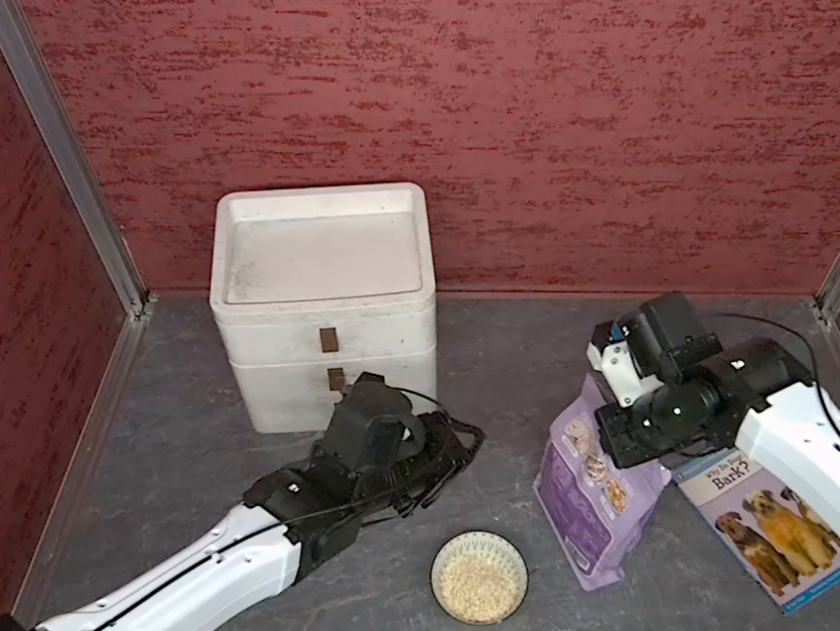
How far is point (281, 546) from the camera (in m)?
0.550
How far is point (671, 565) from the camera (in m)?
0.934
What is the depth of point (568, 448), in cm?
88.8
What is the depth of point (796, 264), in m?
1.218
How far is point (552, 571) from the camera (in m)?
0.930
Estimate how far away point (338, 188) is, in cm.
96.5
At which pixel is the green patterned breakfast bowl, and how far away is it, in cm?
(477, 577), 86.6 cm
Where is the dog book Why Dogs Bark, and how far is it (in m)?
(774, 552), 0.926 m
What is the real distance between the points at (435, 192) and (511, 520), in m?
0.497
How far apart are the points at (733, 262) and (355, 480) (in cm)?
85.6
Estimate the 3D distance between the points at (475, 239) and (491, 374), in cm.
22.2
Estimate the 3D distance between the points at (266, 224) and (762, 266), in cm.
81.2
